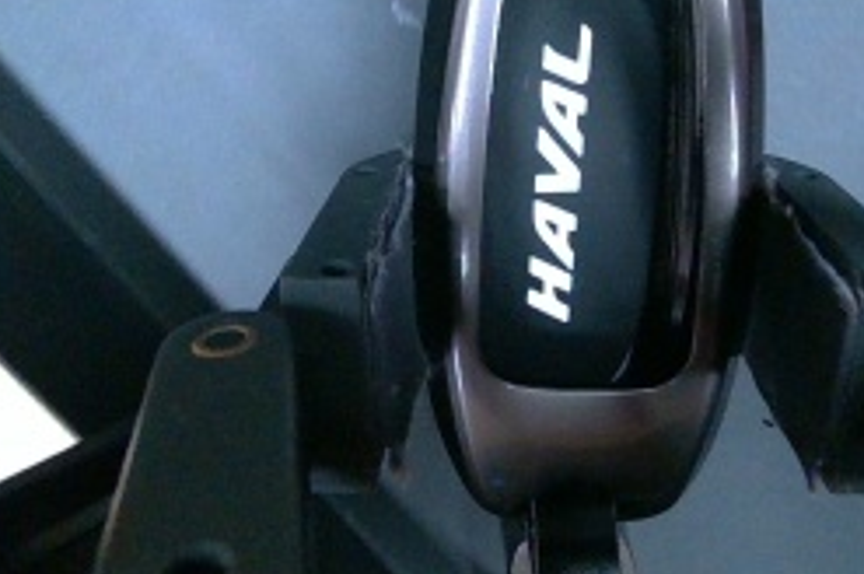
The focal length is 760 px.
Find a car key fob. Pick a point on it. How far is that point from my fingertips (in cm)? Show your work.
Where the fingertips would meet: pixel (576, 229), depth ≈ 11.2 cm
Car key fob: pixel (592, 120), depth ≈ 7.8 cm
Forward = object depth − fingertip depth = 7.8 − 11.2 = -3.4 cm
Right of the fingertips ≈ -0.1 cm
Down from the fingertips ≈ -1.3 cm
Total distance = √(forward² + right² + down²) = √((-3.4)² + (-0.1)² + (-1.3)²) = 3.6 cm
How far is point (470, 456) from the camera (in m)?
0.083
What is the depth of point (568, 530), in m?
0.082
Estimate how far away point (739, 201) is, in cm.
7.9
